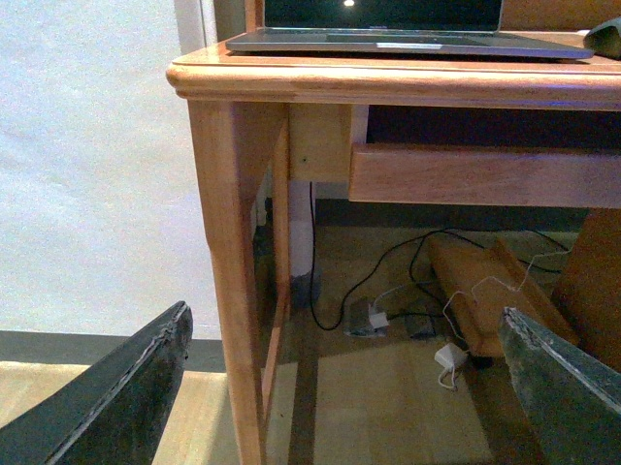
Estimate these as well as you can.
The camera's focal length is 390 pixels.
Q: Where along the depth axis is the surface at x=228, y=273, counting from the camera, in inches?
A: 16.1 in
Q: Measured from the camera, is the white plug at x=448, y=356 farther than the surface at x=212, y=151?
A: Yes
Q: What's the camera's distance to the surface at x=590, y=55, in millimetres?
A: 309 mm
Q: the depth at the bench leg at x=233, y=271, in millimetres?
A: 408 mm
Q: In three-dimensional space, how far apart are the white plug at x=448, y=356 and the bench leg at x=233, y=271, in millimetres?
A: 781 mm
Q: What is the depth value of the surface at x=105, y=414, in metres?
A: 0.065 m
